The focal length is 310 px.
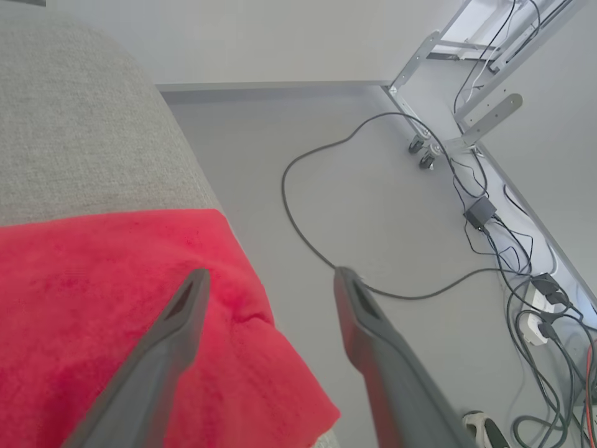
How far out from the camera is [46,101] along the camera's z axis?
20.0 cm

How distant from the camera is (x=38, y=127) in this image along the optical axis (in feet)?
0.609

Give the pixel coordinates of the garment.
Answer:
(22,323)

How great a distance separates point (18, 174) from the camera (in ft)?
0.536

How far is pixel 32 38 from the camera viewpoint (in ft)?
0.728

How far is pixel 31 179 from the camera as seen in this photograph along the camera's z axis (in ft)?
0.544

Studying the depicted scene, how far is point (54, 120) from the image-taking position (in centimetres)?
19.3

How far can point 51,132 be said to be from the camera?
0.615 feet

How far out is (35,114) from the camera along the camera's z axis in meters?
0.190
